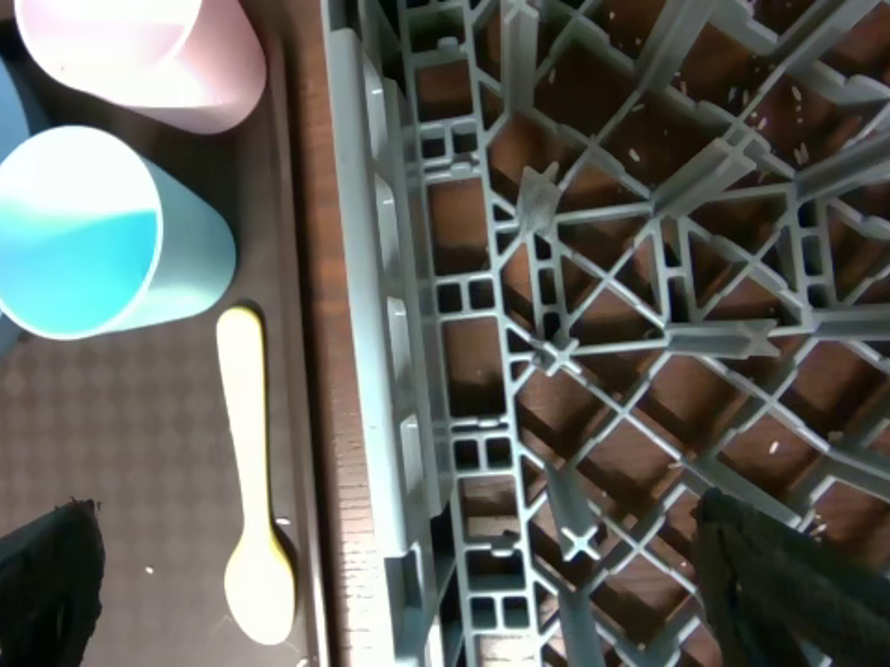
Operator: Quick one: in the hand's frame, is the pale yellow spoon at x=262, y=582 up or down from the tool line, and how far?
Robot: down 6.0 inches
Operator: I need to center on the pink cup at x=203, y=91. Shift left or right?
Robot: left
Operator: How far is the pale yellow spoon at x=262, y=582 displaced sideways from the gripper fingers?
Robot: left 2.3 inches
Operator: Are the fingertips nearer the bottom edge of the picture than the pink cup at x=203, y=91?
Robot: yes
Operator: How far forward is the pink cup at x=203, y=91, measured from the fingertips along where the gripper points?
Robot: 7.3 inches
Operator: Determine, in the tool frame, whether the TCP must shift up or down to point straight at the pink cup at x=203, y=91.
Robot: up
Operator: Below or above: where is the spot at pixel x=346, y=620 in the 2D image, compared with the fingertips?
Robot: below
